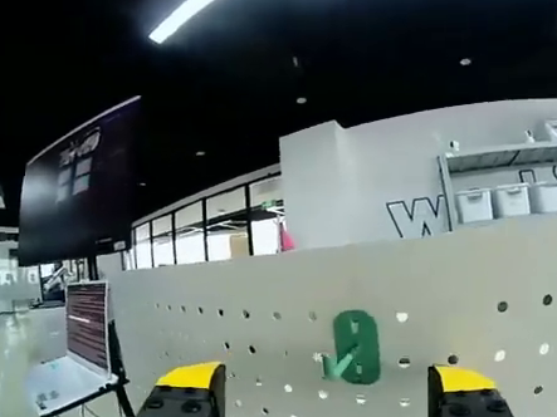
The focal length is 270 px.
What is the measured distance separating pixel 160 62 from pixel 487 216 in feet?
9.523

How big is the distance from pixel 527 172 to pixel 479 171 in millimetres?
560

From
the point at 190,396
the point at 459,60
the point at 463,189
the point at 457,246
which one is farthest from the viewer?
the point at 463,189

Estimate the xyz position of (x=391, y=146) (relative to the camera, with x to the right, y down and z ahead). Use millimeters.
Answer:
(1135, -671, 2519)

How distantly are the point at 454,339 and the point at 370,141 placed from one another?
9.280 ft

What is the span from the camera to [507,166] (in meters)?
1.789

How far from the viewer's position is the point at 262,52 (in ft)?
6.521

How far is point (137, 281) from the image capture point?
0.875ft

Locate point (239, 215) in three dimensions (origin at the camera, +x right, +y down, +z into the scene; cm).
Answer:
(-62.0, 10.2, 421.3)

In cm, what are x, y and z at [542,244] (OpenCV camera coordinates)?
(12.1, 1.2, 7.7)

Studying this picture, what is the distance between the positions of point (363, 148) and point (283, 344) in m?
2.800

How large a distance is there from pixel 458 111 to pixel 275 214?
106.76 inches

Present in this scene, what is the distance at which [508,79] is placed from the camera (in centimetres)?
161.8

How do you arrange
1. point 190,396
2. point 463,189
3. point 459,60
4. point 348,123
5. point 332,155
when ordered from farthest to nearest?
point 348,123
point 332,155
point 463,189
point 459,60
point 190,396

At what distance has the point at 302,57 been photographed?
2.043m

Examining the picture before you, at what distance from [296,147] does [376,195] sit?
1069 mm

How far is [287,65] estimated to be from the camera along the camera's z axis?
214.7 centimetres

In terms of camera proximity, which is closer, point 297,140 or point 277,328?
point 277,328

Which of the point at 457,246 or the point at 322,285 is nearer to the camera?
the point at 457,246

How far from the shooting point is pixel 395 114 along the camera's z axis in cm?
263.3

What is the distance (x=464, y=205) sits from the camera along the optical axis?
159.1 centimetres

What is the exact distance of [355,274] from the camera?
0.427 ft

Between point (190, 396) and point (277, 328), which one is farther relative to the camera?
point (277, 328)
